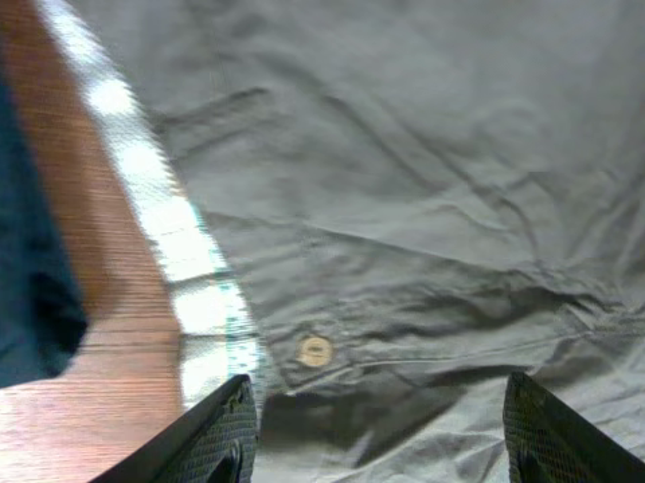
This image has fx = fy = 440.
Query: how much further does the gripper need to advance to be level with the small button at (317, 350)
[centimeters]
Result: 11.3cm
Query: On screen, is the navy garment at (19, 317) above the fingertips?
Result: Yep
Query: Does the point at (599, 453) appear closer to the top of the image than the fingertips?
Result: Nope
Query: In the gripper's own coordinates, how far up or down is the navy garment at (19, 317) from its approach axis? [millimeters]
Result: Down 27mm
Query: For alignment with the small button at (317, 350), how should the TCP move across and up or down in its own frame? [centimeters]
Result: Left 3.5cm; down 8.3cm
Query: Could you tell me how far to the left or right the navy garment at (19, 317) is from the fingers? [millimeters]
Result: Left 139mm
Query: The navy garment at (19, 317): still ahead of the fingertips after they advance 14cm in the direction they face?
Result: Nope
